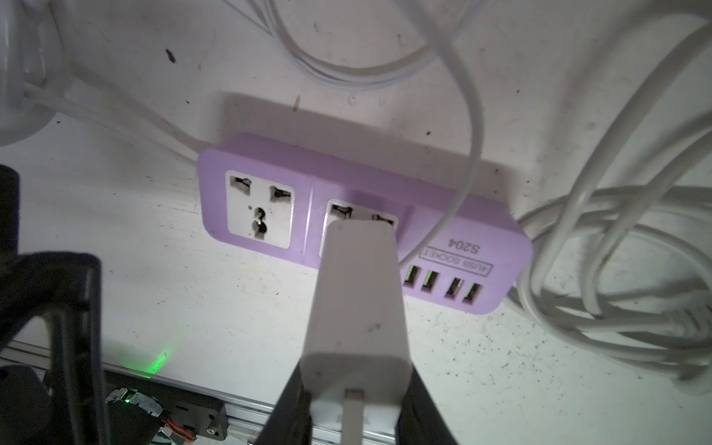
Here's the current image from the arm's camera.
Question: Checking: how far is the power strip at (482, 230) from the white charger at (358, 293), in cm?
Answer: 7.0 centimeters

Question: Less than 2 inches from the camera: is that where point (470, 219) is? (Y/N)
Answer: N

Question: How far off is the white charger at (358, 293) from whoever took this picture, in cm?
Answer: 7.4 centimeters

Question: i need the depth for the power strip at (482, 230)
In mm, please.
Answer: 113 millimeters

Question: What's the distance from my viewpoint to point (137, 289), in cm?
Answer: 21.4 centimeters

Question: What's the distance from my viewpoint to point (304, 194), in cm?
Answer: 11.6 centimeters

